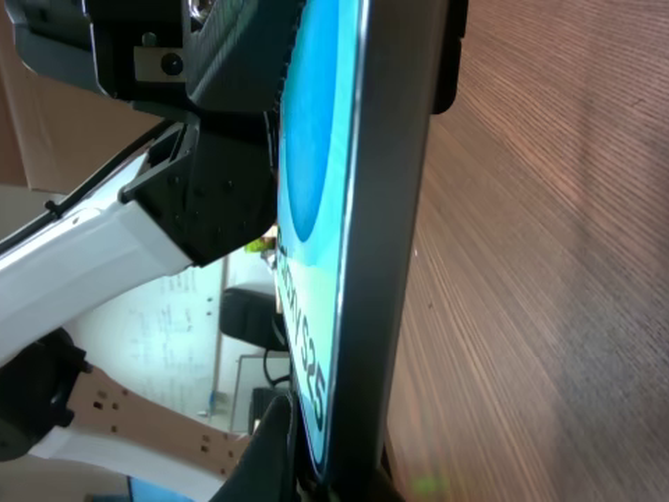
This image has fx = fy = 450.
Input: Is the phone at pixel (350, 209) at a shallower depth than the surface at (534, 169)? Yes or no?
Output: yes
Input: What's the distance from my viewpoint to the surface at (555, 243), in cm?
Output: 27.8 centimeters
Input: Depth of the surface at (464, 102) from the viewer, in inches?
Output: 16.0 inches
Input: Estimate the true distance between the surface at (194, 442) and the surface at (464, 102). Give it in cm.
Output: 38.9 centimeters
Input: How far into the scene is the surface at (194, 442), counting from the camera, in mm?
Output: 401 millimeters
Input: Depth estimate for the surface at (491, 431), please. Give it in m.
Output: 0.322 meters
